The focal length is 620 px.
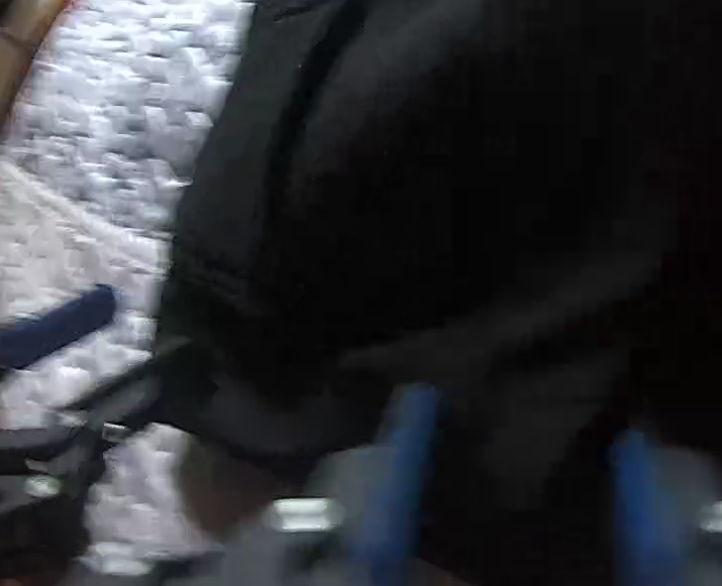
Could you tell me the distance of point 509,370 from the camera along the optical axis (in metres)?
0.134

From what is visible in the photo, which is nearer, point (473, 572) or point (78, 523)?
point (78, 523)

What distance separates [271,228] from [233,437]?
7.0 centimetres

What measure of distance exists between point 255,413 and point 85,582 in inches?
4.43

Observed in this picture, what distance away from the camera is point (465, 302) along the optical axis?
14.4 cm

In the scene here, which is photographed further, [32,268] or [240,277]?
[32,268]

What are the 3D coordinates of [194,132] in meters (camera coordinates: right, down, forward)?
(-0.090, -0.081, 0.310)

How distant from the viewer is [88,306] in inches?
9.74

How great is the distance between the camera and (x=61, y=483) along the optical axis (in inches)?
5.28

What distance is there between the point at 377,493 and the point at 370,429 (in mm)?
68

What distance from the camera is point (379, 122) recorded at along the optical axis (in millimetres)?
138

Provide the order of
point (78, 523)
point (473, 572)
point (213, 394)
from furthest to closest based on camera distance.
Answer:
point (213, 394)
point (473, 572)
point (78, 523)

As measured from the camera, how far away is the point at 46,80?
0.475 metres

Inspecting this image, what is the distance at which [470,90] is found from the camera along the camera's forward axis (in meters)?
0.125

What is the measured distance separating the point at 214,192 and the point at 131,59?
25.5 centimetres

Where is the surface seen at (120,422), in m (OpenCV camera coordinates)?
(-0.067, 0.035, 0.159)

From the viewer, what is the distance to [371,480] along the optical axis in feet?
0.315
